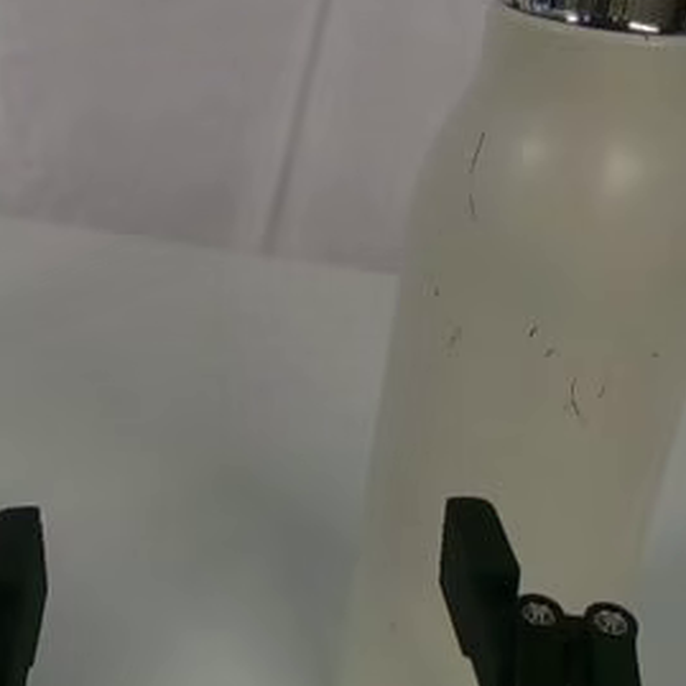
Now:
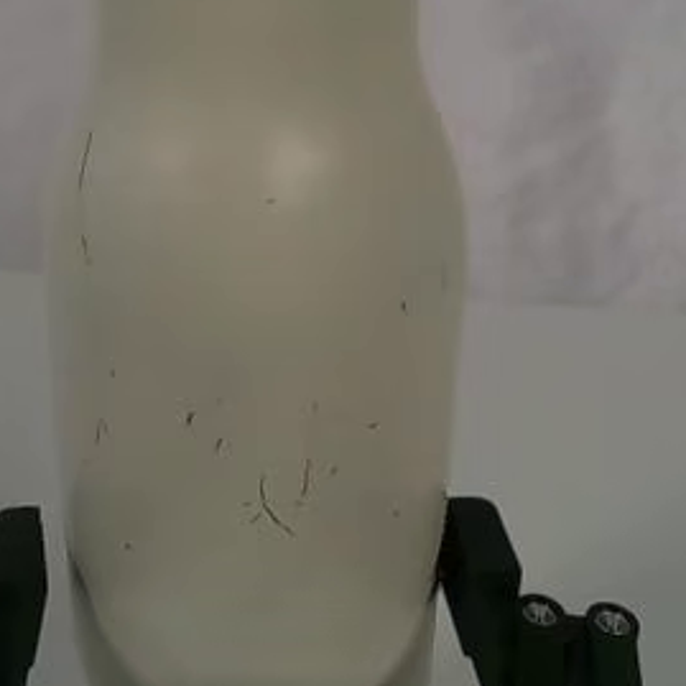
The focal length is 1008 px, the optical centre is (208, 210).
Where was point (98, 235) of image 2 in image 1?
[491, 206]
